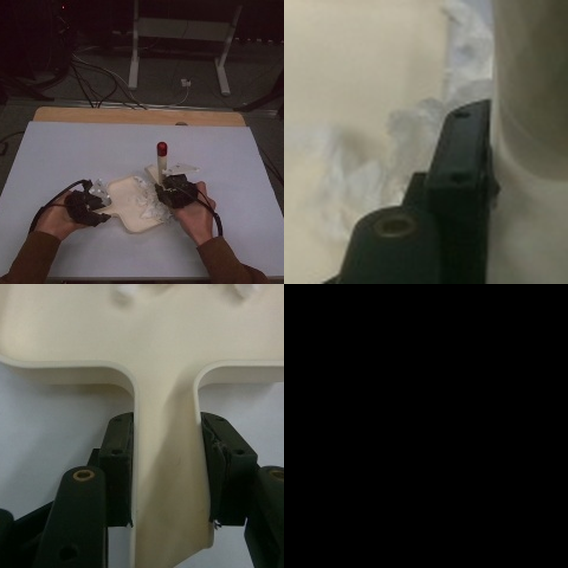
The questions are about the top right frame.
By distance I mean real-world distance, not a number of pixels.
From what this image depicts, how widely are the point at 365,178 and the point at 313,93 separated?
41 millimetres

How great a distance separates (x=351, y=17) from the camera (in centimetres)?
20.9

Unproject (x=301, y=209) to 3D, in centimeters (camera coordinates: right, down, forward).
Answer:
(-4.0, 2.2, 17.8)

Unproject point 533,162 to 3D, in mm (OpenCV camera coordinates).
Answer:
(18, 3, 85)

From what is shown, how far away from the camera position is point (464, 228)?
79 millimetres

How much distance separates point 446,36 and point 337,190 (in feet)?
0.229

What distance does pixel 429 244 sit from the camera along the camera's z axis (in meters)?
0.070

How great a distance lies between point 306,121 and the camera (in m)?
0.191

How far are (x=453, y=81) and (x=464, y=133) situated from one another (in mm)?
94

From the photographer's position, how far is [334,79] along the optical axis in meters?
0.198

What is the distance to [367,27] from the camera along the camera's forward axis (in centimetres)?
20.7

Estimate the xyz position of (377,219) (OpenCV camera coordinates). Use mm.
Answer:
(-7, 11, 77)

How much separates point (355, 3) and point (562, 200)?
0.153 meters

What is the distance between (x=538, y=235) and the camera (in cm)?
8.0

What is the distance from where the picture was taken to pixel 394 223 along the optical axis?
0.076 metres

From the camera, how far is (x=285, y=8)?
21.2cm
